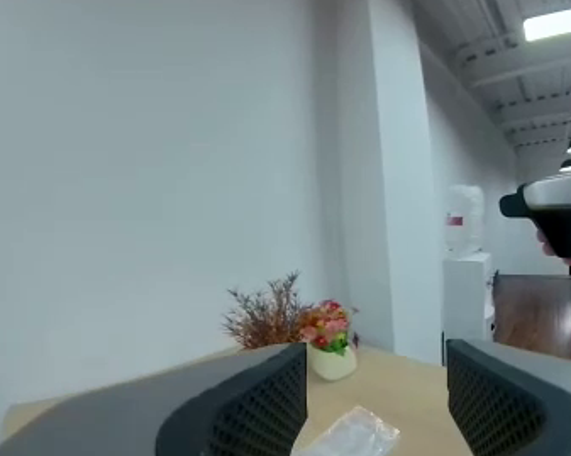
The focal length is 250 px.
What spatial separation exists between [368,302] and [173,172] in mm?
961

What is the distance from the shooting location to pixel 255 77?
1.01 meters

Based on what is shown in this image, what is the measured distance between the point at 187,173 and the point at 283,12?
92.4 centimetres

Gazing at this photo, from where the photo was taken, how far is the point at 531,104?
2700mm

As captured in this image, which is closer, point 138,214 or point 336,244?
point 138,214

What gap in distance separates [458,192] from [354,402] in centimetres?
143.3

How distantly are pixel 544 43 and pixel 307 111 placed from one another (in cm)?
296.8

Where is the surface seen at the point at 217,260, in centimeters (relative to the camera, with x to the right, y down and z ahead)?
(-23.5, 11.0, 92.5)

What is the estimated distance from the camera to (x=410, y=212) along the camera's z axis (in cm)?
114.6

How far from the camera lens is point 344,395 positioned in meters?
0.54

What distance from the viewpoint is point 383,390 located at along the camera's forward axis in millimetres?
518

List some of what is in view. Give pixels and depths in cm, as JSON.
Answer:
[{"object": "bag", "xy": [339, 450], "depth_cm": 38.6}]

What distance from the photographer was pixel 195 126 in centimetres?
89.1

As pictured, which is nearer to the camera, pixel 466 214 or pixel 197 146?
pixel 197 146

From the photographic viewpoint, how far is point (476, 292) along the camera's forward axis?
124.2 cm

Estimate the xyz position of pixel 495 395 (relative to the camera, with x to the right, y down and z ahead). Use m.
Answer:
(0.064, 0.059, 0.057)

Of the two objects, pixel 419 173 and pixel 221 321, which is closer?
pixel 221 321

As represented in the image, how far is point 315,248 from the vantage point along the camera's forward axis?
116.1 cm
